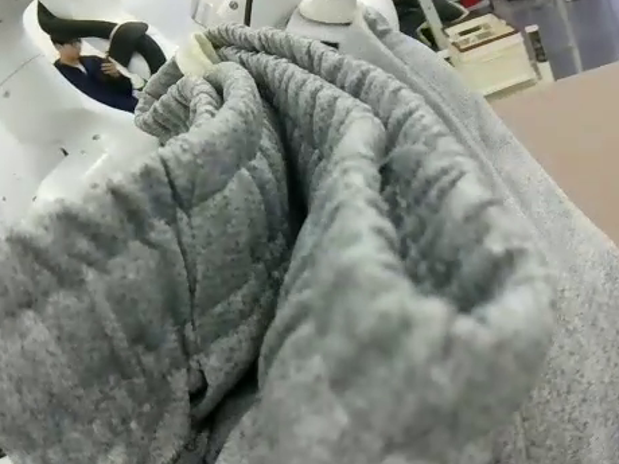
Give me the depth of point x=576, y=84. 63.8 centimeters
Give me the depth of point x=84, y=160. 62.4 centimeters
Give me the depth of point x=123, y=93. 259.7 centimeters
